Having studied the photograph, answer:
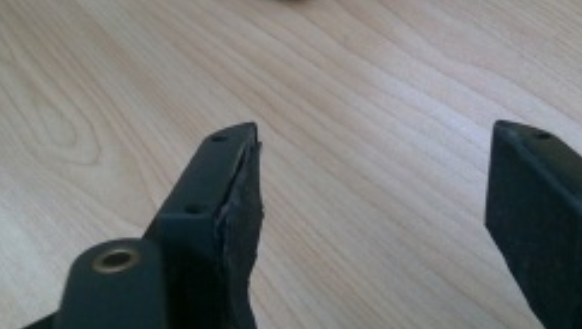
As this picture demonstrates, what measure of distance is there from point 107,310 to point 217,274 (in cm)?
1.5

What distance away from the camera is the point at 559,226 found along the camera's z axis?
0.247 ft

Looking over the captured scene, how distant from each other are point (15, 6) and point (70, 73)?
0.051 metres

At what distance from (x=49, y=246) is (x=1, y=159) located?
0.044m

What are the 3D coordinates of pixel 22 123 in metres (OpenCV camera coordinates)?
(-0.108, -0.017, 0.219)

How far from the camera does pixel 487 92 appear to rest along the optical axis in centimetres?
19.0

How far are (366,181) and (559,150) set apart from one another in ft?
0.341

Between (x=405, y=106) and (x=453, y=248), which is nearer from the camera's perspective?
(x=453, y=248)

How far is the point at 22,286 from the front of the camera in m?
0.194

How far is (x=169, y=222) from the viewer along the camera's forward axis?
0.223ft

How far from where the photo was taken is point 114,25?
0.752ft

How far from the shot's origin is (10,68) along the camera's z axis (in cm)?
23.0

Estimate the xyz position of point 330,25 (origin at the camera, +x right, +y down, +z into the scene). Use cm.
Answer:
(1.7, -5.8, 21.2)

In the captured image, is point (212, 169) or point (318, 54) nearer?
point (212, 169)

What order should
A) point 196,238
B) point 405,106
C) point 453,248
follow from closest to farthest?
point 196,238 < point 453,248 < point 405,106

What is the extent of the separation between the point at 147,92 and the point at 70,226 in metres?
0.058

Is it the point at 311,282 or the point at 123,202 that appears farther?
the point at 123,202

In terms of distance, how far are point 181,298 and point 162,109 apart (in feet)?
0.497

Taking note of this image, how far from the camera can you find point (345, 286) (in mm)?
175

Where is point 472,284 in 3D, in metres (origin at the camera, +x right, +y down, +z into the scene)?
(0.059, 0.039, 0.169)

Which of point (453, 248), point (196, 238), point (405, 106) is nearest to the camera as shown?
point (196, 238)

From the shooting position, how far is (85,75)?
222 millimetres

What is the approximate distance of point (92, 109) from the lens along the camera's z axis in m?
0.216
